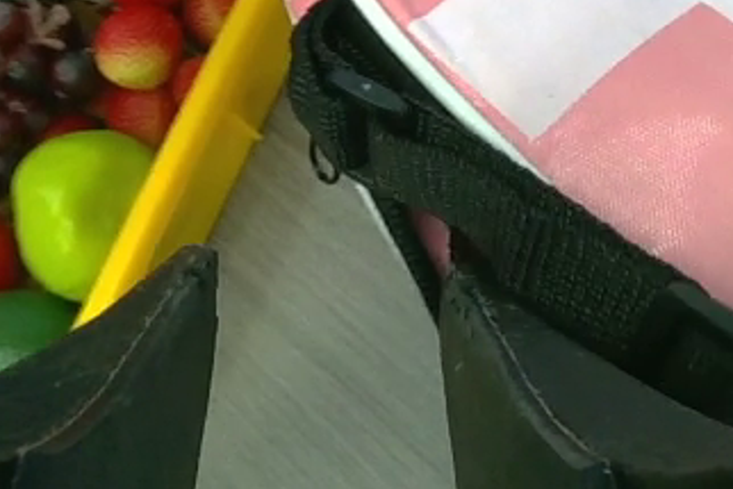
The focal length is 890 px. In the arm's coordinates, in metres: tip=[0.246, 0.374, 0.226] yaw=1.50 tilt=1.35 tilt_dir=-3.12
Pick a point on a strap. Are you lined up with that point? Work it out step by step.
Strap: at (374, 123)
Where the gripper would land if it went straight down: (552, 453)
Gap right in the picture ≈ 0.016 m (measured parallel to the ground, though from here the point appears left of the landing spot)
Gap up in the picture ≈ 0.017 m
Picture right, in the arm's axes = (cos(yaw), sin(yaw)) = (cos(1.50), sin(1.50)) = (0.071, 0.997)
Picture up, in the arm's axes = (-sin(yaw), cos(yaw)) = (-0.997, 0.071)
Move = gap right × picture right + gap up × picture up = 0.016 × (0.071, 0.997) + 0.017 × (-0.997, 0.071) = (-0.016, 0.017) m
New position = tip + move = (0.246, 0.374) + (-0.016, 0.017) = (0.230, 0.391) m
Length of the move = √((-0.016)² + 0.017²) = 0.023 m
Lined up (within 0.02 m)? 0.023 ≥ 0.02, so no
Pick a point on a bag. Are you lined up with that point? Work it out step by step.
Bag: at (693, 12)
Where the gripper would land if it went straight down: (552, 453)
Gap right in the picture ≈ 0.065 m
Gap up in the picture ≈ 0.036 m
Picture right, in the arm's axes = (cos(yaw), sin(yaw)) = (cos(1.50), sin(1.50)) = (0.071, 0.997)
Picture up, in the arm's axes = (-sin(yaw), cos(yaw)) = (-0.997, 0.071)
Move = gap right × picture right + gap up × picture up = 0.065 × (0.071, 0.997) + 0.036 × (-0.997, 0.071) = (-0.031, 0.067) m
New position = tip + move = (0.246, 0.374) + (-0.031, 0.067) = (0.215, 0.441) m
Length of the move = √((-0.031)² + 0.067²) = 0.074 m
Lined up (within 0.02 m)? 0.074 ≥ 0.02, so no
